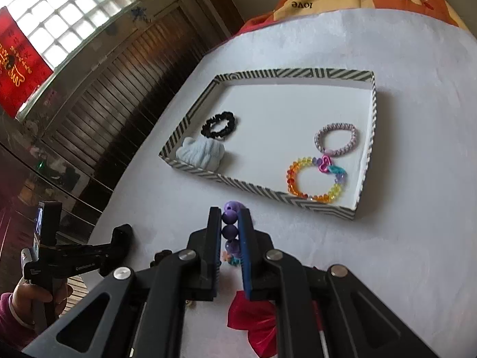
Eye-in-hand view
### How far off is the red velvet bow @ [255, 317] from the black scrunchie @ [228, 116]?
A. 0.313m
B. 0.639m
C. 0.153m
A.

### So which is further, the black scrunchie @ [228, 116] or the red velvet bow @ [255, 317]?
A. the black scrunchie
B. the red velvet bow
A.

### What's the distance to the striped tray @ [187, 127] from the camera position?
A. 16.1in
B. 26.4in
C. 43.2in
A.

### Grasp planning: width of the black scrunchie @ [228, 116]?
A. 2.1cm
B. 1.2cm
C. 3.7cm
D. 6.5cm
D.

